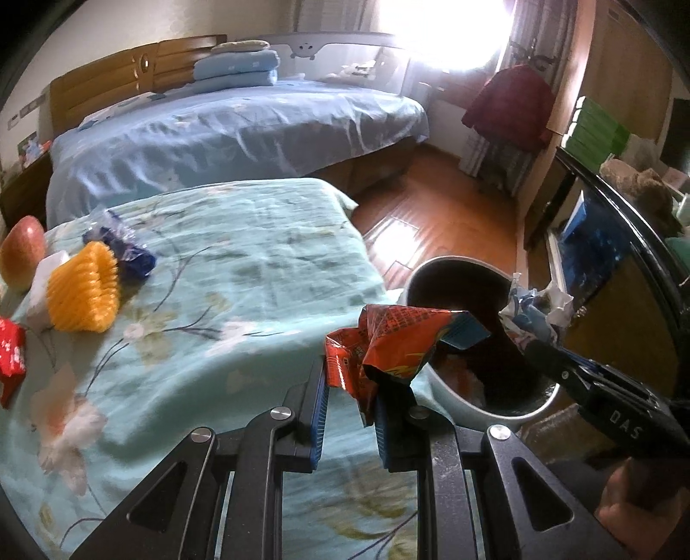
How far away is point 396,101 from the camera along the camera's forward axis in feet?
3.478

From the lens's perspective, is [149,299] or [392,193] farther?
[392,193]

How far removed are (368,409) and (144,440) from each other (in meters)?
0.138

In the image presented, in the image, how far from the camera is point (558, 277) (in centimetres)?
62.7

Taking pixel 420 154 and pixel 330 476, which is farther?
pixel 420 154

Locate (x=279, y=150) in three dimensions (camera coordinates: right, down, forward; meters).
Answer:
(-0.174, -0.361, 0.574)

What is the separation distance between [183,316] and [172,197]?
0.639 feet

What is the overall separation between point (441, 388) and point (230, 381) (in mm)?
144

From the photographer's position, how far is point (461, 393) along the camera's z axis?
30.4 centimetres

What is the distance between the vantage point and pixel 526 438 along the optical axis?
39.3 centimetres

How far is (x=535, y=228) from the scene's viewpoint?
92.1 cm

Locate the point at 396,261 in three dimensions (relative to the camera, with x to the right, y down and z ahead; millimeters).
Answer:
(180, -129, 995)

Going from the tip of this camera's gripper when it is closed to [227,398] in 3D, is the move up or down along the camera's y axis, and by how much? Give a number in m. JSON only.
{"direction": "down", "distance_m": 0.025}

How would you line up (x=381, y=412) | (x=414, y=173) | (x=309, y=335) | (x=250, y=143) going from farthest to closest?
1. (x=414, y=173)
2. (x=250, y=143)
3. (x=309, y=335)
4. (x=381, y=412)

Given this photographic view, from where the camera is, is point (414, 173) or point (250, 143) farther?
point (414, 173)

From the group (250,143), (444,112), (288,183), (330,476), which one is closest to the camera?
(330,476)

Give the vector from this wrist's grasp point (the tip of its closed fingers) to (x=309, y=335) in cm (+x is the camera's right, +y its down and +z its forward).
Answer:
(-2.4, -1.0, 3.1)

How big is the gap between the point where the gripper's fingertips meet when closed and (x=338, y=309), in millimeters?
68

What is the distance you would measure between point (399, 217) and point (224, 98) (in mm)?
975

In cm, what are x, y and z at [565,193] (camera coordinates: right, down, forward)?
(86.2, -40.6, 73.7)

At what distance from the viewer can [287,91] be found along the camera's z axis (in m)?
0.983

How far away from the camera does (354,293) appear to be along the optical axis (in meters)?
0.206

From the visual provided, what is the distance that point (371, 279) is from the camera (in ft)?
0.724

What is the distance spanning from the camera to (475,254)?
44.79 inches

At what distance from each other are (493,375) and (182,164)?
0.621m

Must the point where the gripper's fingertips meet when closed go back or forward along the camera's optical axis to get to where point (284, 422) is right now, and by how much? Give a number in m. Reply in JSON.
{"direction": "back", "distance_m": 0.059}

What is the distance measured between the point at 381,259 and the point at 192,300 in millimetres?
855
